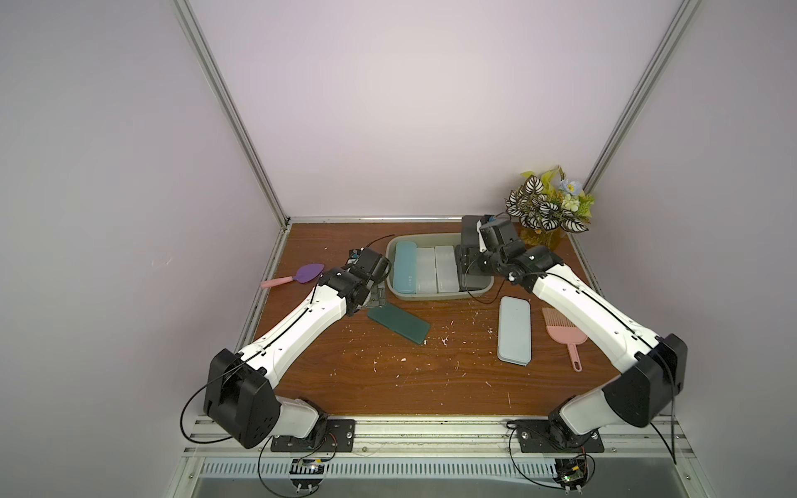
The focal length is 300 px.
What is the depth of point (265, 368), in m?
0.426
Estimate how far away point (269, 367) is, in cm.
42.7
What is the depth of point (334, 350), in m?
0.901
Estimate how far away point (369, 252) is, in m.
0.650
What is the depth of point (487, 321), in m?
0.954
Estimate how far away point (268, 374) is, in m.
0.425
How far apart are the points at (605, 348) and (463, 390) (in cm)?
45.6
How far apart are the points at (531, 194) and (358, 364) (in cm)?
74.4
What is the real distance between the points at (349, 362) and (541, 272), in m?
0.609
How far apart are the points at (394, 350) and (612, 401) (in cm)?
56.2
